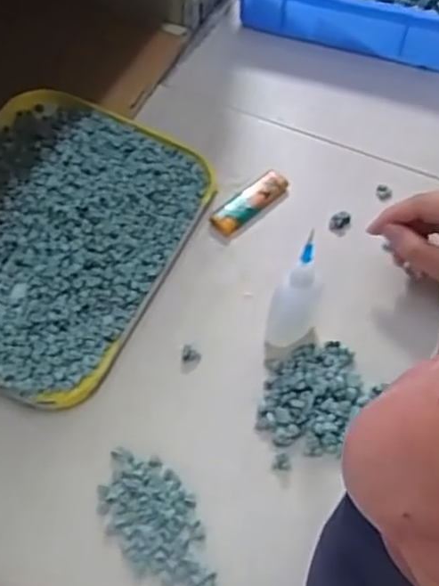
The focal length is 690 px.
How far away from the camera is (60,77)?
2.333 feet

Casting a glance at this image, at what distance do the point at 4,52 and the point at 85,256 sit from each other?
25.3cm

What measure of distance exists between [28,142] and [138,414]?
26.9 centimetres

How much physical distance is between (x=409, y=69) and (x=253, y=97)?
0.17 m

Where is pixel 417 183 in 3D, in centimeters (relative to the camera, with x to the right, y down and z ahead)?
(17.5, -9.8, 63.3)

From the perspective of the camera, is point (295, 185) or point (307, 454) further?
point (295, 185)

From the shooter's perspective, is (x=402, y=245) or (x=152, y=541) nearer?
(x=152, y=541)

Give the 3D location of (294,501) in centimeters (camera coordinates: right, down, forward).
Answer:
(5.0, 13.9, 46.1)

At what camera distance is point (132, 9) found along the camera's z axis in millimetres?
701

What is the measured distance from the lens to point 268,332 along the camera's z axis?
0.53m

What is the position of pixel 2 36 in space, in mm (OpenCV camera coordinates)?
(-203, -239, 640)

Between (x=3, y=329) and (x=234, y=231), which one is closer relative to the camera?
(x=3, y=329)

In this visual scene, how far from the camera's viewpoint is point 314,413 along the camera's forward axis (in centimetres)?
48.6

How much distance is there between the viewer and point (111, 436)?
1.550ft

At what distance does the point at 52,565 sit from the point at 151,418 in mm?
117

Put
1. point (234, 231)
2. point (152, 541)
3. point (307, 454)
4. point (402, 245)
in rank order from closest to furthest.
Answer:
point (152, 541)
point (307, 454)
point (402, 245)
point (234, 231)

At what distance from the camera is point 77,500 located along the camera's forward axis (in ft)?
1.47

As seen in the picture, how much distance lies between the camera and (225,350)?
0.52 metres

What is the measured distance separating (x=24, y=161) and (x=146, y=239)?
0.13 meters

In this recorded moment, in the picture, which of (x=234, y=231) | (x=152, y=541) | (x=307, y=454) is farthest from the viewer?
(x=234, y=231)

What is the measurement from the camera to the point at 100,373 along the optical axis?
495mm

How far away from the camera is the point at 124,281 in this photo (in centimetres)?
54.0

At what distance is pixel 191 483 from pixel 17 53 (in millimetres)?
449
